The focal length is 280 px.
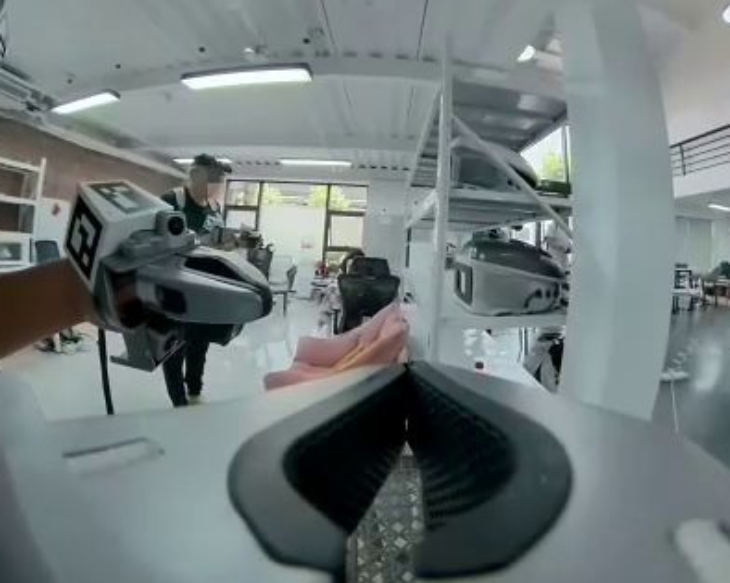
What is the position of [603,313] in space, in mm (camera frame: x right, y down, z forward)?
(660, 94, 633)

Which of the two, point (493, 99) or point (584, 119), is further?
point (493, 99)

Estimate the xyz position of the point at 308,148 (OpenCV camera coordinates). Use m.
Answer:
(-1.024, -2.363, 4.365)

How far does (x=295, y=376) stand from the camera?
1.47m

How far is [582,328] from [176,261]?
975 mm

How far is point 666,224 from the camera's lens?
0.53m

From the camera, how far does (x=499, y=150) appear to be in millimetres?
907

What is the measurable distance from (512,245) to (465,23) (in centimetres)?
189.9

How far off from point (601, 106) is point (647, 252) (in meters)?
0.46

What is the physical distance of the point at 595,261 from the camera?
0.65 meters

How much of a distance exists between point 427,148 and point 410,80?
1.16 m

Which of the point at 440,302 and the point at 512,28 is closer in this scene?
the point at 440,302

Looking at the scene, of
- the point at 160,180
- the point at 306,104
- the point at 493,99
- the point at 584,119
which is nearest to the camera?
the point at 584,119

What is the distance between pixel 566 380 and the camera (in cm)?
80.7

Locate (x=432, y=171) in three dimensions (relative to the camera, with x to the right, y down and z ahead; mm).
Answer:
(516, -935, 2004)

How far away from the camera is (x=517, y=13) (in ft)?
3.23

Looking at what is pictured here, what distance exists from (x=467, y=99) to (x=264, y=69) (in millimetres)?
1864

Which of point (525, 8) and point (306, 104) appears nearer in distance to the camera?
point (525, 8)

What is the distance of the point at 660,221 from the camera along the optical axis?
526 mm

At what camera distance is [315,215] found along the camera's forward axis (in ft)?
18.61

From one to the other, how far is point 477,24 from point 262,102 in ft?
9.30

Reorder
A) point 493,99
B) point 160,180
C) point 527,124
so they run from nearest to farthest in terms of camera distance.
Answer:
point 493,99 < point 527,124 < point 160,180

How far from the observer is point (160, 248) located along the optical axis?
0.703 feet
